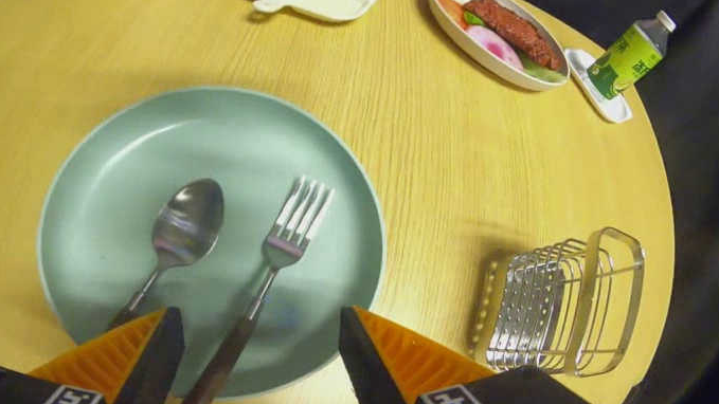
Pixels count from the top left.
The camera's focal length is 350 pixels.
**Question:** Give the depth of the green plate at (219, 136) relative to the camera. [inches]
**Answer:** 8.0 inches

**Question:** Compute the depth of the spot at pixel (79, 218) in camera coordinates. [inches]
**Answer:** 6.1 inches

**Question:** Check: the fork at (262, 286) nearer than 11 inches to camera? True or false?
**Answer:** True

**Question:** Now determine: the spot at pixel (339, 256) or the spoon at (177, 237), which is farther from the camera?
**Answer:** The spot at pixel (339, 256)

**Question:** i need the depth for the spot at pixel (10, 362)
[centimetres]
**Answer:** 11.1 centimetres

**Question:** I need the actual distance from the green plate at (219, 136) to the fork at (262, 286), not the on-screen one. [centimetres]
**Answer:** 11.0 centimetres

